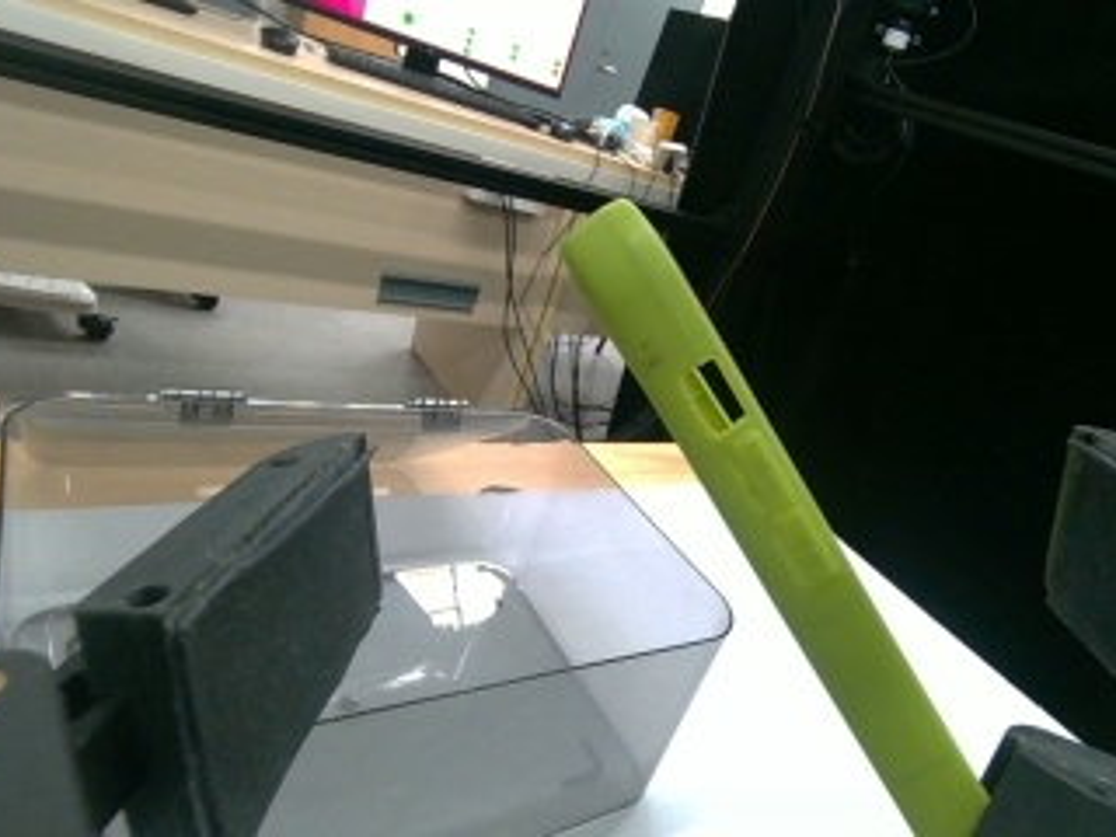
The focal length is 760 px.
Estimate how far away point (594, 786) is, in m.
0.29
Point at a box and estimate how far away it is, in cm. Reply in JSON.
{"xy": [503, 713], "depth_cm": 23.5}
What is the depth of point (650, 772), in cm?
31.6
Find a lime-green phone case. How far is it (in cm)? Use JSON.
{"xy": [626, 270], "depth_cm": 11.5}
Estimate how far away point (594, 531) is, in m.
0.37
